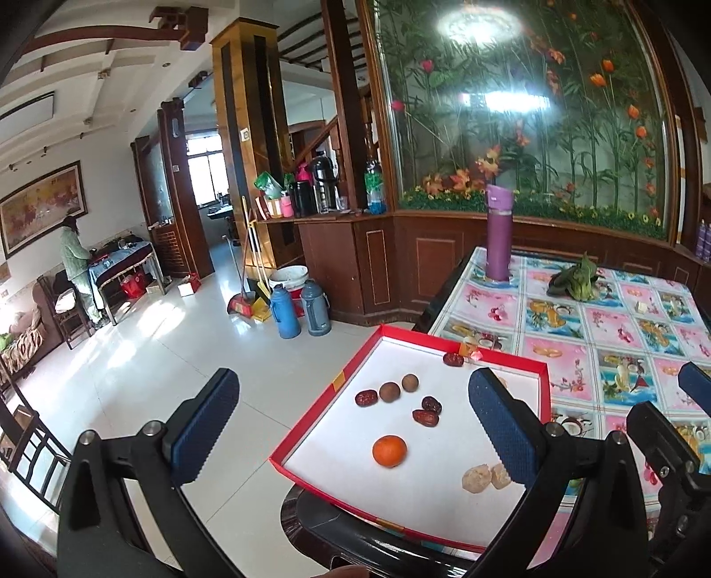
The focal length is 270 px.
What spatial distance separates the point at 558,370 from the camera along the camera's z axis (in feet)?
1.026

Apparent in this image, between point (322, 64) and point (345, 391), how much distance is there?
4735mm

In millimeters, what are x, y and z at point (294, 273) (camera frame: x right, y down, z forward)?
(-423, -145, 1961)

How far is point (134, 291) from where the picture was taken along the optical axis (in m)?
2.942

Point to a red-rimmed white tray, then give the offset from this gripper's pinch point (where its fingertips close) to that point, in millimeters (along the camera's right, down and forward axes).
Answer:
[506, 359], offset (215, 58, 199)

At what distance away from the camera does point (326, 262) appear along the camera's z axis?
1743 mm

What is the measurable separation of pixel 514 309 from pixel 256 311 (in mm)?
1993

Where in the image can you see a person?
(77, 262)

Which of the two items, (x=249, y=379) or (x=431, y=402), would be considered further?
(x=249, y=379)

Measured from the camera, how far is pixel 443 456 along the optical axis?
237mm

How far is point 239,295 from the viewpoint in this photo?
7.456 ft

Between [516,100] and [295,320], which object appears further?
[295,320]

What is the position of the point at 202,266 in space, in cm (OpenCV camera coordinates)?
(-198.5, -35.1, 322.5)

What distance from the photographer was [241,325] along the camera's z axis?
6.655ft

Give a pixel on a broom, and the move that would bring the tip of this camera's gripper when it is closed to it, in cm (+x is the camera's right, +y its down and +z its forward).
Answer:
(242, 307), offset (-90.9, 8.1, 201.2)

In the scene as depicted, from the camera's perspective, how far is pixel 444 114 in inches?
46.44

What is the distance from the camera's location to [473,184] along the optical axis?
127.2 cm

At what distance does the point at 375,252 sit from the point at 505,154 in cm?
95.1

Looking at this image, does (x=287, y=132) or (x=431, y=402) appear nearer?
(x=431, y=402)

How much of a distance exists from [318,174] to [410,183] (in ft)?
2.147
